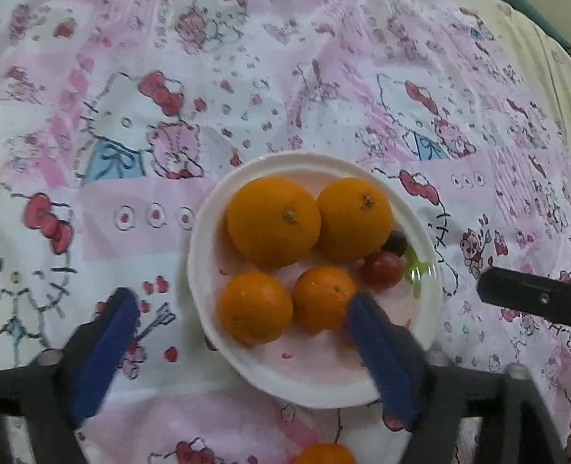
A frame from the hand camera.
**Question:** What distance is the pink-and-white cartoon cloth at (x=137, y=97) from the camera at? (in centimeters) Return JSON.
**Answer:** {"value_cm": 24.1}

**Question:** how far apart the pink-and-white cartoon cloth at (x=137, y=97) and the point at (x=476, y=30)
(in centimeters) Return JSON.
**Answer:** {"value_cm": 80.2}

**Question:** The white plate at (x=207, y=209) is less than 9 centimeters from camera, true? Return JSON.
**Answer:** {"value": false}

